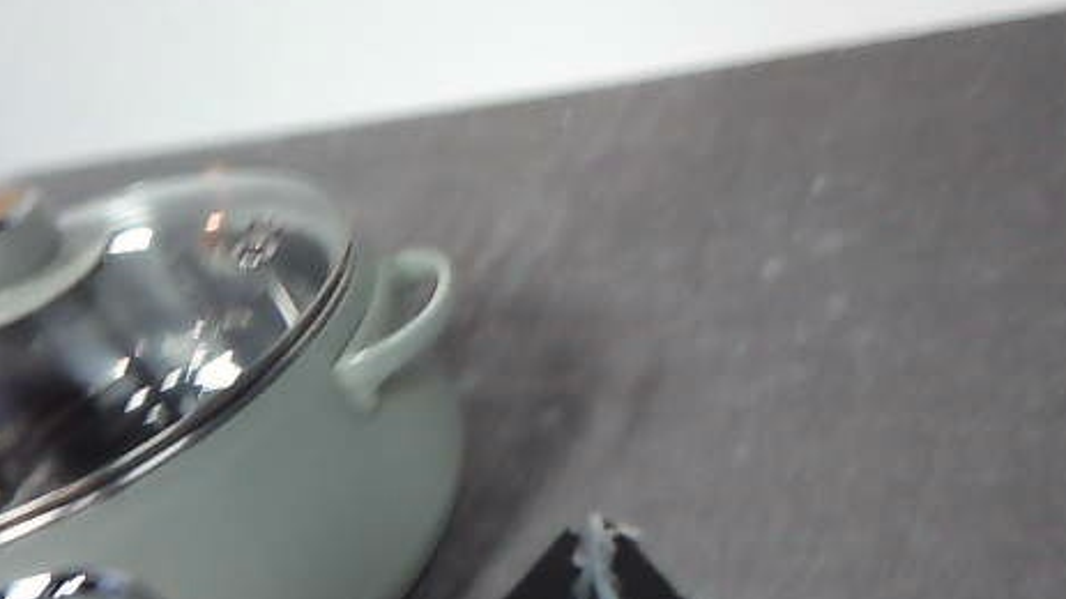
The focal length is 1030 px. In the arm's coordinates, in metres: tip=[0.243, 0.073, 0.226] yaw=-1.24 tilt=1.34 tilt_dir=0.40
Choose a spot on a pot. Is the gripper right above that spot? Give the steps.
Pot: pixel (242, 519)
Spot straight below the gripper: below the image
Error right in the image ≈ -0.153 m
Error up in the image ≈ 0.158 m
Image right, in the arm's axes = (cos(yaw), sin(yaw)) = (cos(-1.24), sin(-1.24)) = (0.325, -0.946)
Image up, in the arm's axes = (-sin(yaw), cos(yaw)) = (0.946, 0.325)
Move = error right × image right + error up × image up = -0.153 × (0.325, -0.946) + 0.158 × (0.946, 0.325) = (0.100, 0.196) m
New position = tip + move = (0.243, 0.073) + (0.100, 0.196) = (0.343, 0.269) m
Length of the move = √(0.100² + 0.196²) = 0.220 m
Lined up (within 0.02 m)? 0.220 ≥ 0.02, so no
